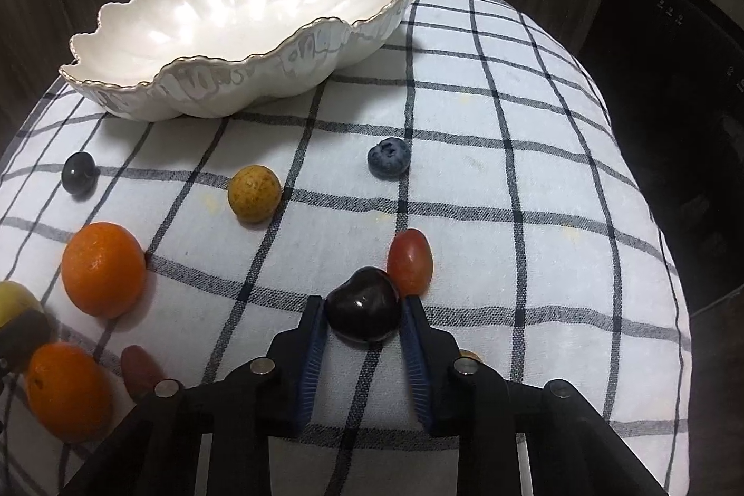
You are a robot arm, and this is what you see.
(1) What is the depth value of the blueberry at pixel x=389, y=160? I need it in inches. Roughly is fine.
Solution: The range from the camera to the blueberry at pixel x=389, y=160 is 6 inches.
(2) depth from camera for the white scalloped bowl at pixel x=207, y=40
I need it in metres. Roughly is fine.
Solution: In this image, the depth of the white scalloped bowl at pixel x=207, y=40 is roughly 0.24 metres.
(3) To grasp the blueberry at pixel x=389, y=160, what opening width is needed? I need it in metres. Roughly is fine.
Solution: The true width of the blueberry at pixel x=389, y=160 is 0.02 metres.
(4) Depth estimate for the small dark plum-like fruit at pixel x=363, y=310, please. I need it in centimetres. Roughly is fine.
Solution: The range from the camera to the small dark plum-like fruit at pixel x=363, y=310 is 11 centimetres.
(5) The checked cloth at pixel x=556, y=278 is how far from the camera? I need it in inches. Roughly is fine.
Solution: The camera is separated from the checked cloth at pixel x=556, y=278 by 5 inches.
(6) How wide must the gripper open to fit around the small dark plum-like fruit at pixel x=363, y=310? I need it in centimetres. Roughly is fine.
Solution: In reality, the small dark plum-like fruit at pixel x=363, y=310 is 3 centimetres wide.
